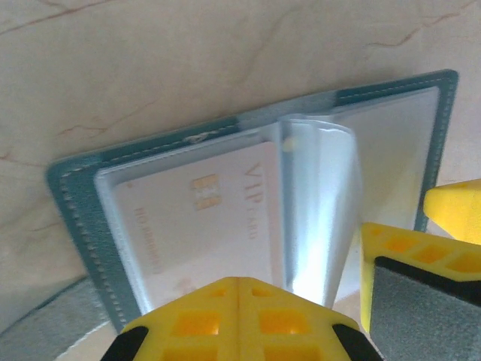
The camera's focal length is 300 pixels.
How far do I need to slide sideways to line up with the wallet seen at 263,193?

Estimate: 0.4 inches to the right.

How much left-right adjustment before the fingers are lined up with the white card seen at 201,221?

Looks like 0.5 inches to the left.

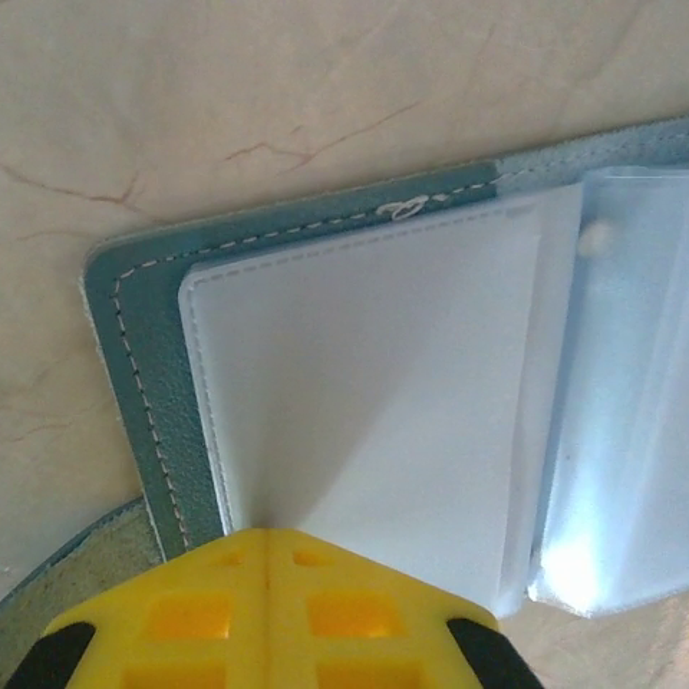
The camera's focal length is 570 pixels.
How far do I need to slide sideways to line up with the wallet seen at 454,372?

Estimate: 1.2 inches to the right.

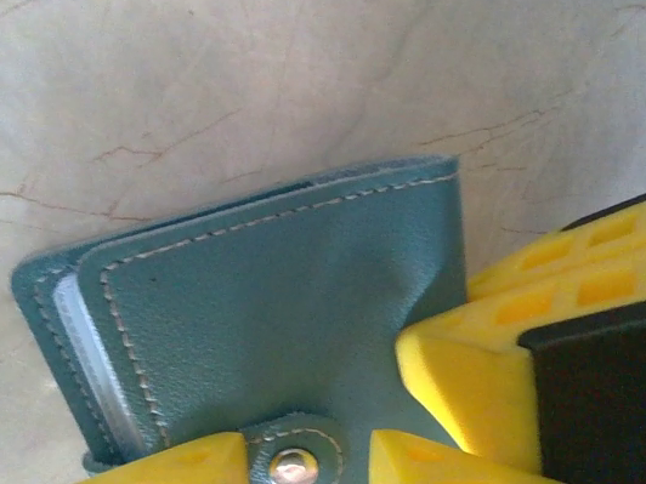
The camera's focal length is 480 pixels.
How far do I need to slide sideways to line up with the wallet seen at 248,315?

Estimate: 0.4 inches to the left.

